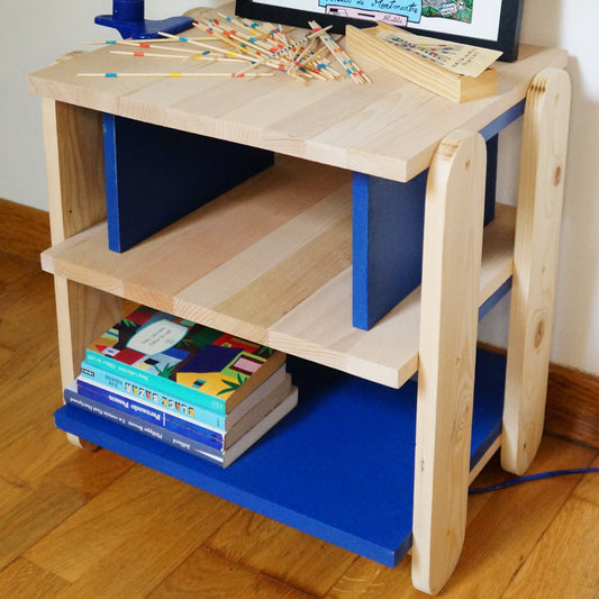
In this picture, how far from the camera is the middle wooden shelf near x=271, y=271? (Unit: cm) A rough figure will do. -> 156
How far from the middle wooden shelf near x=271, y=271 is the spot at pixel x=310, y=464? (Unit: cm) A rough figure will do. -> 21
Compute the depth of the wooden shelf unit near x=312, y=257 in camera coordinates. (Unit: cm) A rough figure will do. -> 158
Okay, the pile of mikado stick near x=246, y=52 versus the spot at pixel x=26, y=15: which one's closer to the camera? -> pile of mikado stick near x=246, y=52
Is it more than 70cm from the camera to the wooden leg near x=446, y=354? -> Yep
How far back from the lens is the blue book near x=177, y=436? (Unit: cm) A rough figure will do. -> 161
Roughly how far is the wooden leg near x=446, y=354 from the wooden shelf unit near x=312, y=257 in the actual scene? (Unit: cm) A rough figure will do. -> 22
